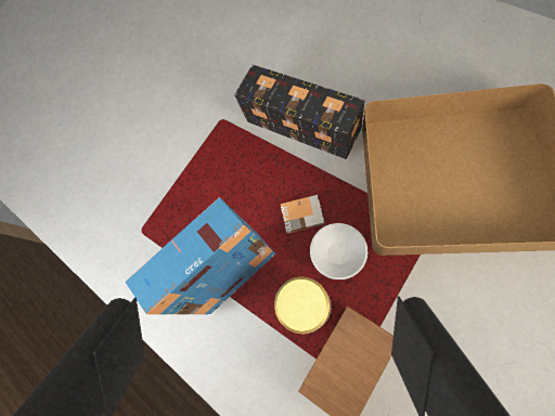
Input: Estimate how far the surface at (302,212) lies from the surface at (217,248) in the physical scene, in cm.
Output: approx. 22.6cm
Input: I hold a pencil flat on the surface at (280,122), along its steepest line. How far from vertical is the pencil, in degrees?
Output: approx. 0 degrees
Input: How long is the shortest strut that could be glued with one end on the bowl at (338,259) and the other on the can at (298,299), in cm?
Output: approx. 1.7cm
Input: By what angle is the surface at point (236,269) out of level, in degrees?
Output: approx. 90 degrees
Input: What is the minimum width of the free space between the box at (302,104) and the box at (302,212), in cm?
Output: approx. 8.7cm
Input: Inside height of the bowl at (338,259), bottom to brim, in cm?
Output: approx. 2.5cm
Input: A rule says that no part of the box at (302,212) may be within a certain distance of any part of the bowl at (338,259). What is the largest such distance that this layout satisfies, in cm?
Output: approx. 1.7cm
